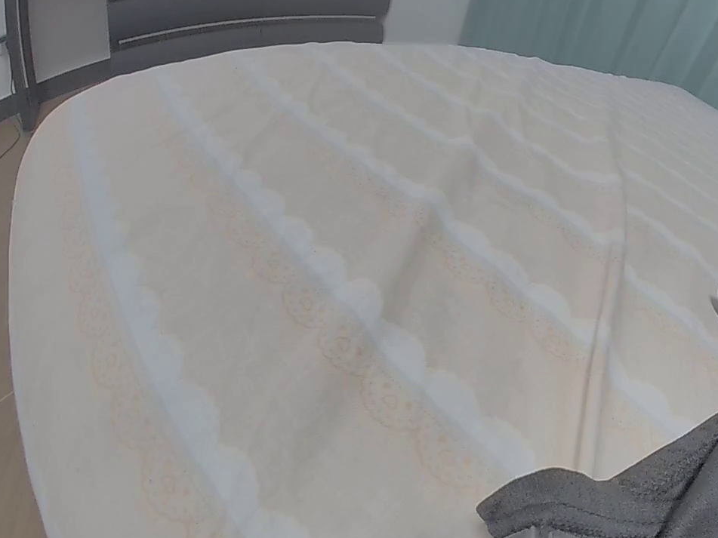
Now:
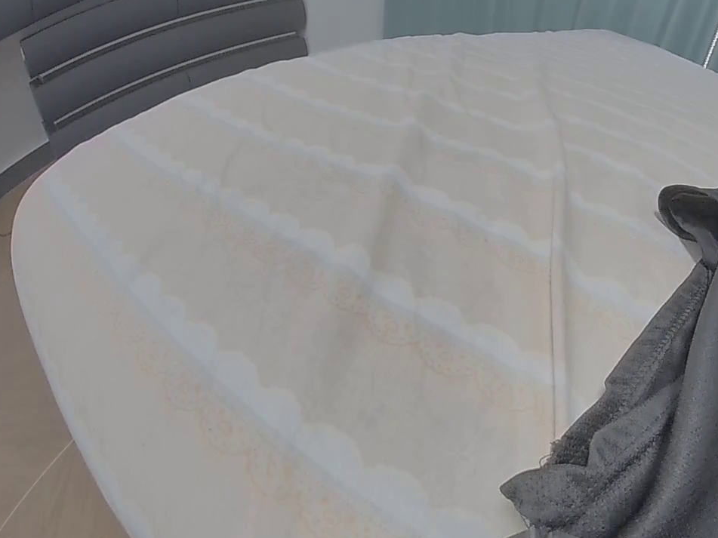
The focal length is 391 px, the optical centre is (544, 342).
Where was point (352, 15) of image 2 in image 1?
[433, 14]
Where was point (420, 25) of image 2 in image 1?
[497, 40]
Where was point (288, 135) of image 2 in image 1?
[331, 125]
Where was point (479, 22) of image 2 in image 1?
[555, 50]
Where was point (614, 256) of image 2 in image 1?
[661, 355]
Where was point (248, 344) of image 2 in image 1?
[216, 381]
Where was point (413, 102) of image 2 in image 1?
[474, 120]
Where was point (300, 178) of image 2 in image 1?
[329, 179]
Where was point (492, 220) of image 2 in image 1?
[534, 284]
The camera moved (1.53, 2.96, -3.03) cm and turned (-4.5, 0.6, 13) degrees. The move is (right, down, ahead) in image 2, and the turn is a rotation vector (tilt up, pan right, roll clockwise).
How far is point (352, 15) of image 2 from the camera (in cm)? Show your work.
Match in image 1: (433, 14)
Lens distortion: too large to triangulate
Depth by eye ~ 151.0 cm
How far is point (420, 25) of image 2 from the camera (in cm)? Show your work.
Match in image 1: (497, 40)
Lens distortion: too large to triangulate
Depth by eye ~ 160.6 cm
